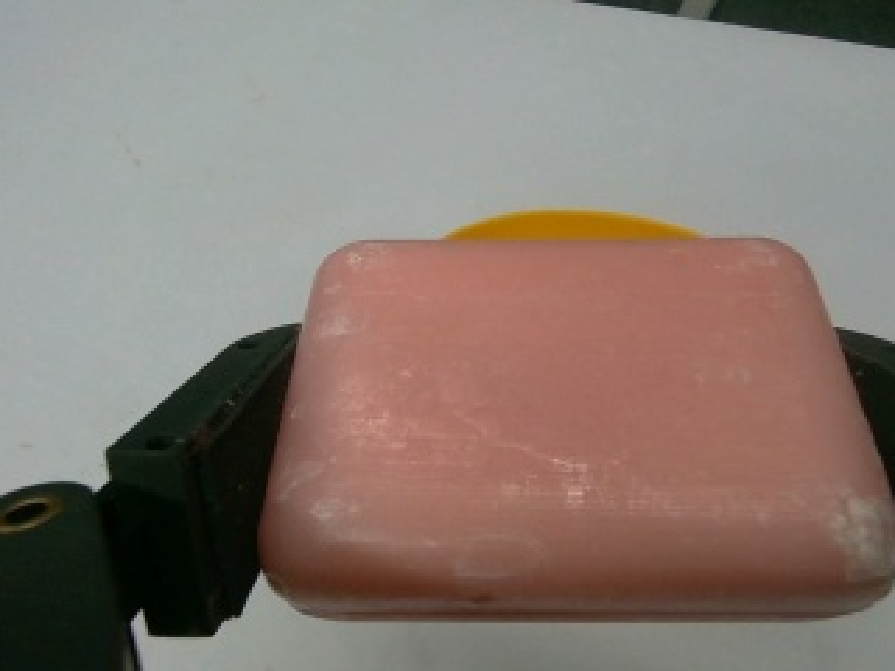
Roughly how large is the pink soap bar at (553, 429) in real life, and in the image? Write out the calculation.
Physical size ≈ 7.1 cm
Endpoints: (281, 429), (868, 429)
Size in the image = 868 - 281 = 587 px
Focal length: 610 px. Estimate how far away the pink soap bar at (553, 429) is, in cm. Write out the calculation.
Depth = focal length * physical size / size in the image = 610 * 7.1 / 587 = 7.4 cm
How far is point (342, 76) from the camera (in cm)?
33.6
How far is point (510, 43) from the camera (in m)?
0.336
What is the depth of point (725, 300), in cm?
8.1
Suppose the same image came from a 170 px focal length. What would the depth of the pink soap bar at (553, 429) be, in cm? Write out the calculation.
Depth = focal length * physical size / size in the image = 170 * 7.1 / 587 = 2.1 cm
